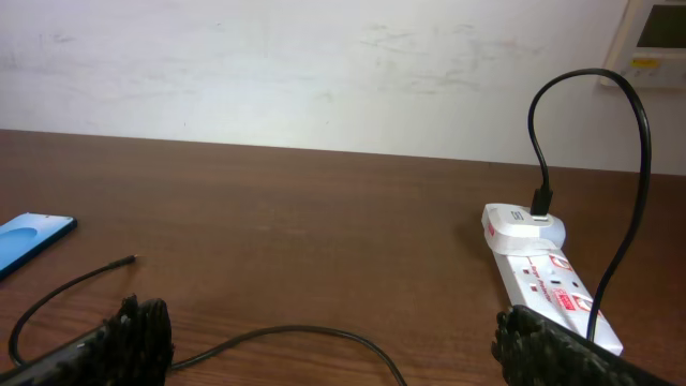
What is the Euclidean distance from the gripper fingertips to the white adapter @ (525, 237)? Tell me briefly. -> Around 30.0 centimetres, I'd say.
